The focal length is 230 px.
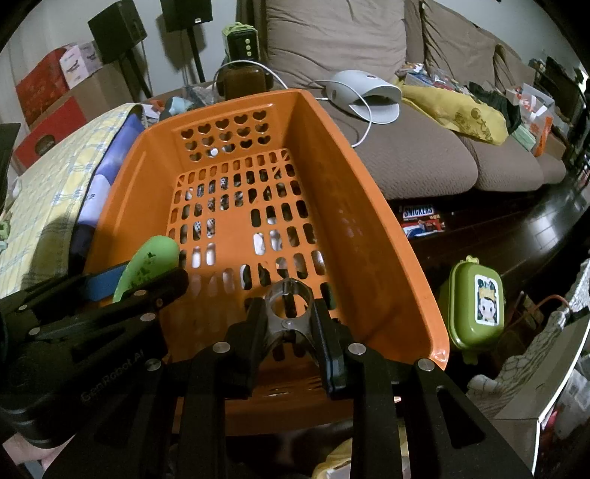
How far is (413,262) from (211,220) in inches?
8.14

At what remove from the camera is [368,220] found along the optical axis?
15.0 centimetres

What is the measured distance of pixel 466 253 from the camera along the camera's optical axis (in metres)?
0.737

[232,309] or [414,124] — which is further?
[414,124]

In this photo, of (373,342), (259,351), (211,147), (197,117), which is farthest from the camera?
(211,147)

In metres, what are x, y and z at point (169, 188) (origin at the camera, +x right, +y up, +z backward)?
(-0.170, 0.070, -0.277)

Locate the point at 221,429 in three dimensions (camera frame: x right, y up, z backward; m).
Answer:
(-0.018, -0.049, -0.042)

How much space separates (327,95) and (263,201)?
490 mm

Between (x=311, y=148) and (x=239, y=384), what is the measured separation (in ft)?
0.769

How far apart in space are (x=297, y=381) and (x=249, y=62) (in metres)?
0.460

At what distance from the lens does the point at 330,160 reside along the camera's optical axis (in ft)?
0.661

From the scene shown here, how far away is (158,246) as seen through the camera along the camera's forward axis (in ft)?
0.450

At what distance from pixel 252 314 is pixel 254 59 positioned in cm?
44.5

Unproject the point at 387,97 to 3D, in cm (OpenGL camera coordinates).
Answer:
(24.7, 37.7, -49.4)

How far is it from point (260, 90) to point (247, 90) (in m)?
0.023

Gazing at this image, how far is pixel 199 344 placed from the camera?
0.171 meters

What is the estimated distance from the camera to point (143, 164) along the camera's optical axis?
0.747ft

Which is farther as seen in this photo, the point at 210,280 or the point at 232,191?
the point at 232,191

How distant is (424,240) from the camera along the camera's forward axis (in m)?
0.769

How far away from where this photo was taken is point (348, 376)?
0.215 ft

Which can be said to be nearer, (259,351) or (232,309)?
(259,351)

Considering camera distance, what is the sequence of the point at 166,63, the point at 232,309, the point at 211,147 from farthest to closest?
the point at 166,63, the point at 211,147, the point at 232,309

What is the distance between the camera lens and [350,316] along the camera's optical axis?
181 millimetres
